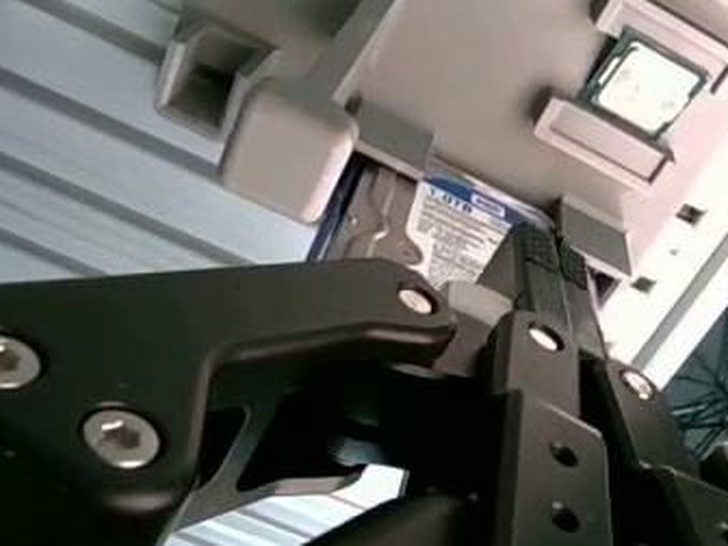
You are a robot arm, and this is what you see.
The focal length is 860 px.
<question>Range to the spot at pixel (55, 492) in cm? Digits only.</question>
<answer>6.9</answer>
<question>Depth of the spot at pixel (330, 523) from the viewer in cm? Digits only.</question>
<answer>50.3</answer>
<question>From the camera's point of view, which is nearer: the spot at pixel (514, 120) or the spot at pixel (16, 219)?</question>
<answer>spot at pixel (514, 120)</answer>
<question>The spot at pixel (614, 135) — depth in cm? Digits only.</question>
<answer>34.0</answer>
<question>Under 31 cm from the camera, the spot at pixel (105, 102)?</question>
<answer>No</answer>
